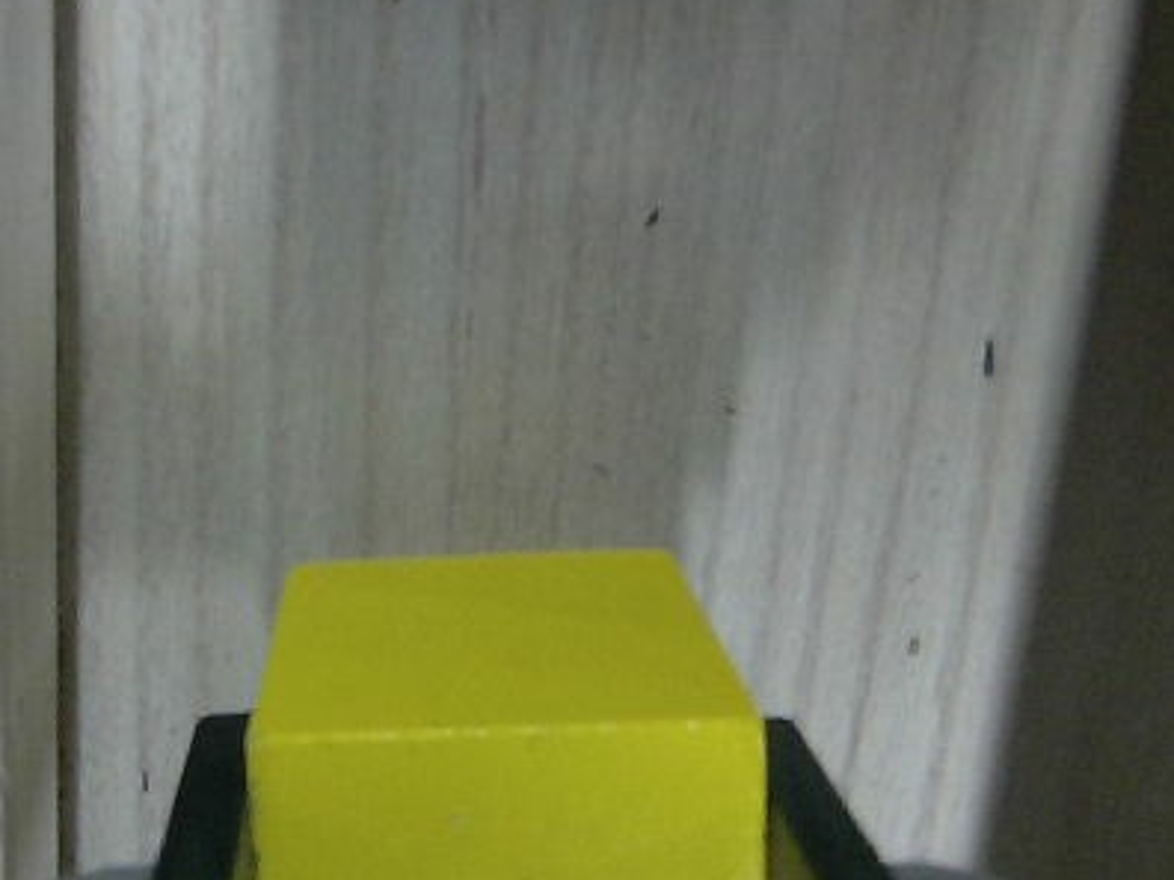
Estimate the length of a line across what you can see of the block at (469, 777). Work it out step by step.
Physical size ≈ 5.0 cm
Endpoints: (250, 777), (763, 777)
Size in pixels = 763 − 250 = 513 px
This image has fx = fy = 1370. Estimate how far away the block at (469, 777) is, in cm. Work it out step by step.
Depth = focal length × physical size / size in pixels = 1370 × 5.0 / 513 = 13.4 cm
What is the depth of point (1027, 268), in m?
0.197
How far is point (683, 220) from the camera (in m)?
0.191
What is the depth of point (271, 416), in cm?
19.0
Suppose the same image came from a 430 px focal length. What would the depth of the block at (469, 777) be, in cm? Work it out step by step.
Depth = focal length × physical size / size in pixels = 430 × 5.0 / 513 = 4.2 cm
